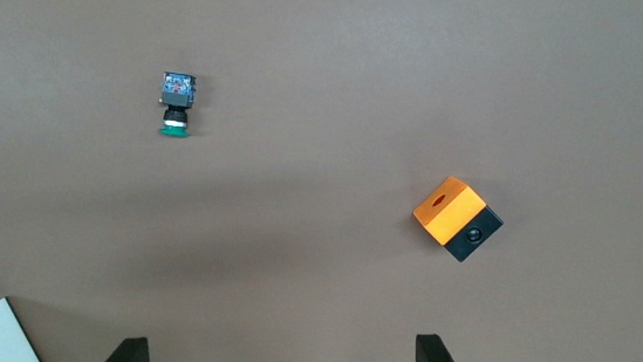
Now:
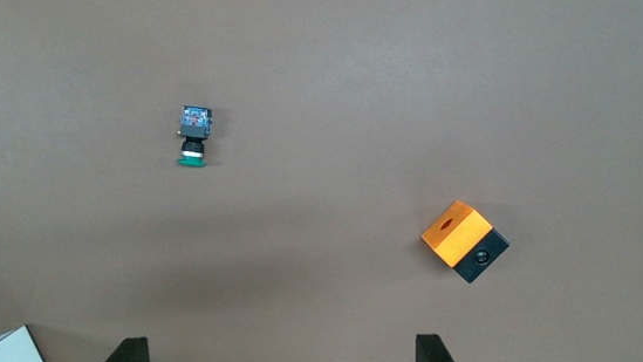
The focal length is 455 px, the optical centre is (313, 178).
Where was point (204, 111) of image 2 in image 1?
[187, 78]
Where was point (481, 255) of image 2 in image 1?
[474, 234]
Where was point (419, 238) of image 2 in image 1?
[411, 214]
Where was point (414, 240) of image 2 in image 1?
[405, 216]
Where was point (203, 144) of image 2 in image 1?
[186, 113]
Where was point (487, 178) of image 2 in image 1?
[483, 153]
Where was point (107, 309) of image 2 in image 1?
[88, 283]
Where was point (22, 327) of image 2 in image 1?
[2, 299]
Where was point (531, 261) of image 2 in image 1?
[525, 240]
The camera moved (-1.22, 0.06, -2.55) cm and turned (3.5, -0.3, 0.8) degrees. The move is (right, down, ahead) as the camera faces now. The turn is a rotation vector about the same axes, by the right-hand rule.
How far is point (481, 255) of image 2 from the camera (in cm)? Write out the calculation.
In image 1: (474, 234)
Lens distortion: small
Without the rotation = (474, 234) rotated by (-3.5, 0.3, -0.8) degrees = (479, 260)
Shift in y = 260 − 255 = 5 px, too small to triangulate
Depth by eye ≈ 56.2 cm
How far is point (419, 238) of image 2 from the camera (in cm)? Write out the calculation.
In image 1: (411, 214)
Lens distortion: small
Without the rotation = (411, 214) rotated by (-3.5, 0.3, -0.8) degrees = (415, 241)
Shift in x = 415 − 419 = -4 px, too small to triangulate
Depth by eye ≈ 63.7 cm
